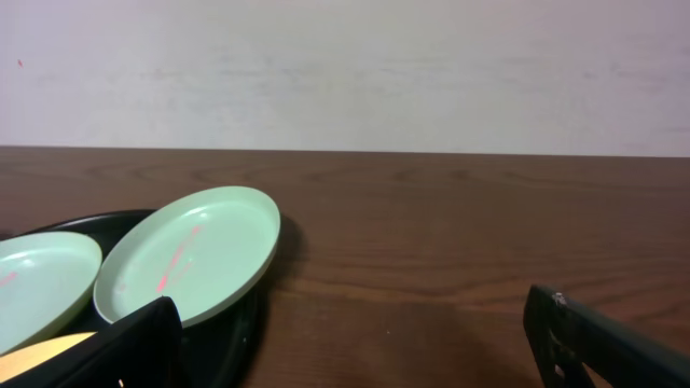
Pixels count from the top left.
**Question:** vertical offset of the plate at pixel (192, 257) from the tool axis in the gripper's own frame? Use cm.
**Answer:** The up/down offset of the plate at pixel (192, 257) from the tool axis, in gripper coordinates, is 13.9 cm down.

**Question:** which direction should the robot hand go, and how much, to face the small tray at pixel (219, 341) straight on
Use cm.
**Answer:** Move the gripper 10.1 cm to the left and 15.7 cm down.

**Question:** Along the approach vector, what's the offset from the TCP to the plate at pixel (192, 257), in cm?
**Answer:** About 22.7 cm, forward only.

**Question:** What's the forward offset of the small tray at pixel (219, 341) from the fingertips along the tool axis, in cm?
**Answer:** I'd say 13.5 cm.

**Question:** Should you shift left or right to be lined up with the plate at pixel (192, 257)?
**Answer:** Left, that's it.

